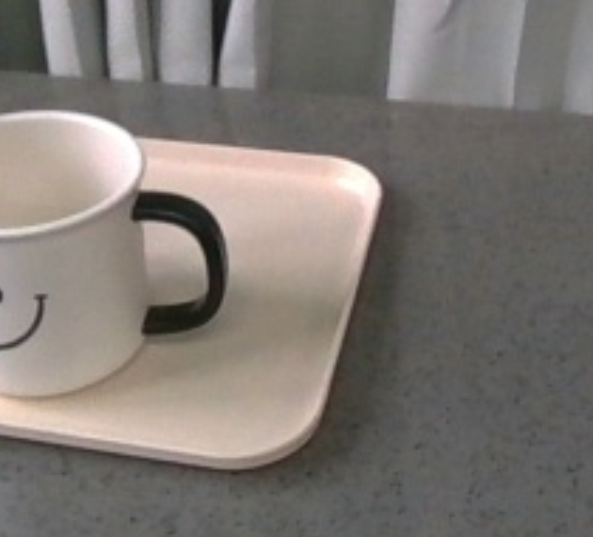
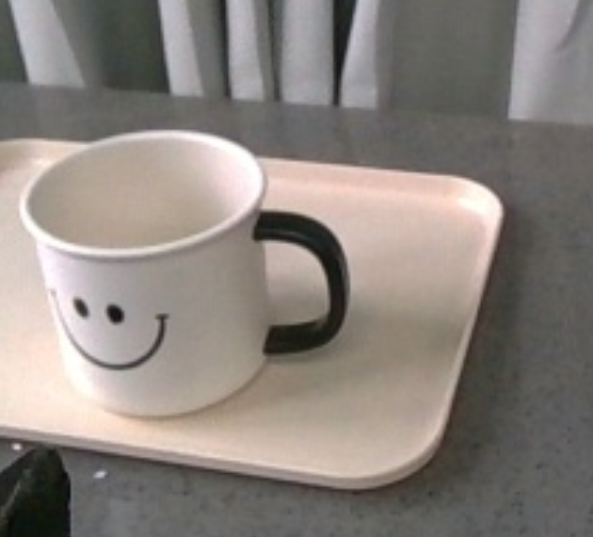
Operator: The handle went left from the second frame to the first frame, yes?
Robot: Yes.
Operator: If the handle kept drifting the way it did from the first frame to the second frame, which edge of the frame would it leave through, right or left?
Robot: Right.
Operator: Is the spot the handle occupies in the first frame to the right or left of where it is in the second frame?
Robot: Left.
